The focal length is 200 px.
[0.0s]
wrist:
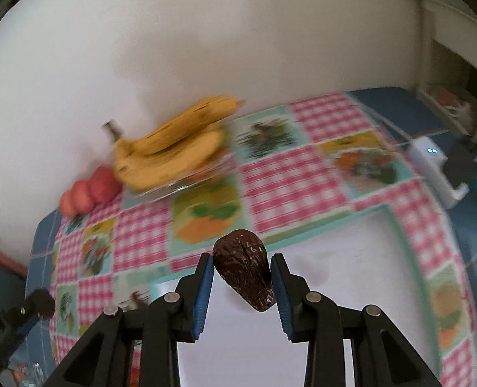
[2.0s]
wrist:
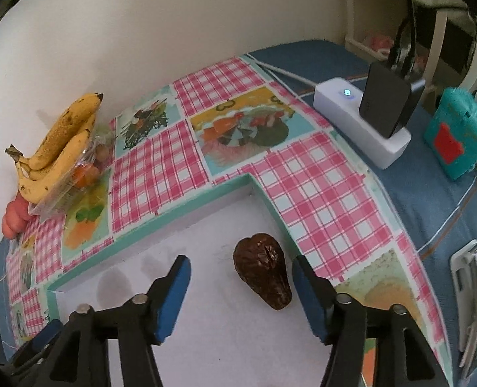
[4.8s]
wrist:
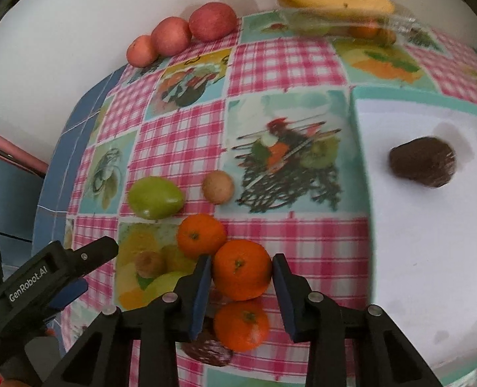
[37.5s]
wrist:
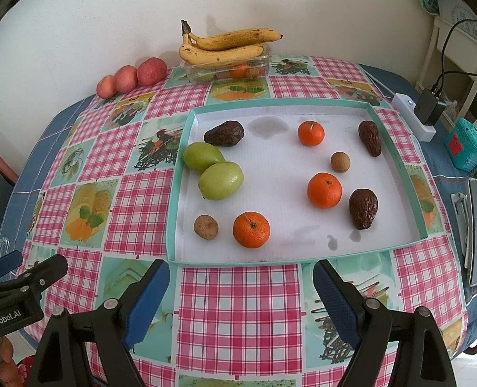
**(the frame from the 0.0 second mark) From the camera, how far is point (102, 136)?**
Point (102, 136) sits about 366 millimetres away.

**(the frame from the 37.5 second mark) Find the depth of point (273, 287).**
Estimated at 186 millimetres.

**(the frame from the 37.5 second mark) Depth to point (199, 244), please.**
About 217 millimetres from the camera.

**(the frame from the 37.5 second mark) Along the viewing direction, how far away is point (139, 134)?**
Maybe 334 millimetres.

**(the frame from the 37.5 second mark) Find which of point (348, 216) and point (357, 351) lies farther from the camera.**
Looks like point (348, 216).

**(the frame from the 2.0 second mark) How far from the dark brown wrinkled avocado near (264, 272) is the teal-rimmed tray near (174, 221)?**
Roughly 87 millimetres in a straight line.

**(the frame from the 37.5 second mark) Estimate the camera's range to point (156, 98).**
Estimated at 387 millimetres.

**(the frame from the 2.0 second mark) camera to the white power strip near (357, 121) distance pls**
Somewhere near 168 millimetres.

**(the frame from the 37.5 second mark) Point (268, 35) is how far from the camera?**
It's 325 millimetres away.

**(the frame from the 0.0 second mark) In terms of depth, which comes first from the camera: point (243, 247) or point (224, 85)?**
Point (243, 247) is closest.

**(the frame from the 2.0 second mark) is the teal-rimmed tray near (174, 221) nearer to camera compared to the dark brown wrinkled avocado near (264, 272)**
no

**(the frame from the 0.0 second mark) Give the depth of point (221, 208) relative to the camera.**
About 280 millimetres.

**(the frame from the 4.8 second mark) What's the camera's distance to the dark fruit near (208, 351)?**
I'd estimate 108 millimetres.

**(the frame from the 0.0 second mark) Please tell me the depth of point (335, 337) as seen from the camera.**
Estimated at 48 millimetres.

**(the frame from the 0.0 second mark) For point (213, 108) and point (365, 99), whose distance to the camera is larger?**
point (365, 99)

